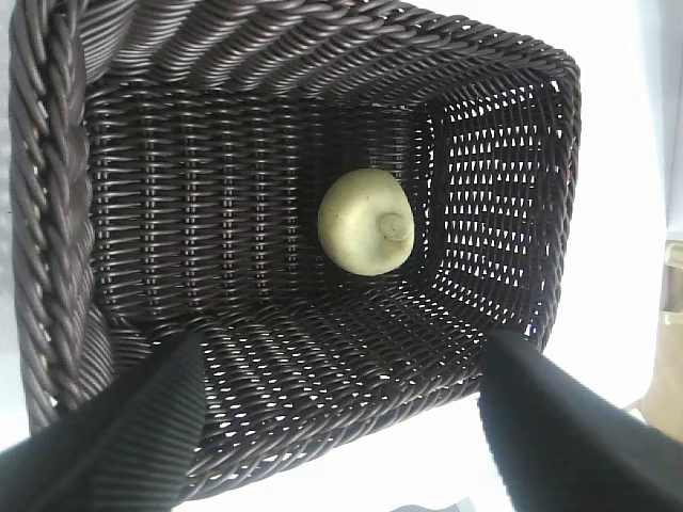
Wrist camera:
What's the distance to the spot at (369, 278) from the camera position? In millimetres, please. Close to 352 mm.
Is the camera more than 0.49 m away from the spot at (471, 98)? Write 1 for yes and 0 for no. 0
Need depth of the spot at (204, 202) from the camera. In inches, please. Around 11.0 in.
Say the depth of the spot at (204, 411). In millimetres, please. Roughly 118 mm.
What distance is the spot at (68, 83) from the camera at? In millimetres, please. 156 mm.
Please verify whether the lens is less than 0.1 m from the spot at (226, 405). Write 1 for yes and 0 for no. 0
